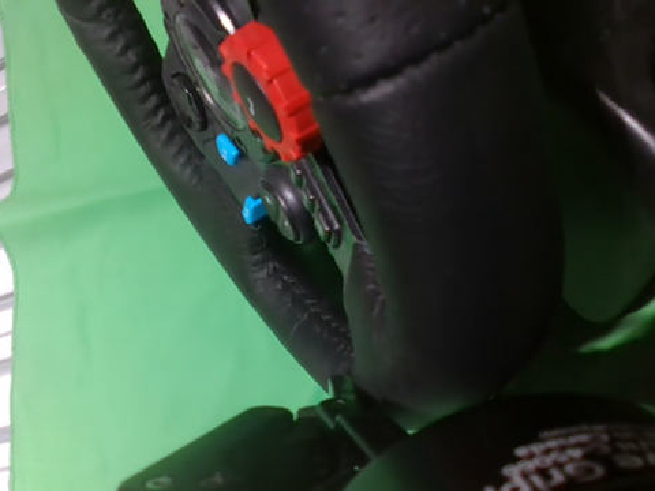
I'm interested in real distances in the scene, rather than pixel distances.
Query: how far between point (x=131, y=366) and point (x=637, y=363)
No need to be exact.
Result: About 28 centimetres apart.
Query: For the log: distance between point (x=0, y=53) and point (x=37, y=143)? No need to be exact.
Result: They're about 9 centimetres apart.
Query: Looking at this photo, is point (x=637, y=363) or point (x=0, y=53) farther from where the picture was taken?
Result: Point (x=0, y=53).
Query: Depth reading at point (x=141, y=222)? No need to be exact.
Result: I'd estimate 39 centimetres.
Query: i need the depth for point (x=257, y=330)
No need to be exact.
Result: Approximately 36 centimetres.
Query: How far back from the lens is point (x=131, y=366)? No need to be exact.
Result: The camera is 39 centimetres from point (x=131, y=366).
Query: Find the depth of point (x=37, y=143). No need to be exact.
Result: About 44 centimetres.
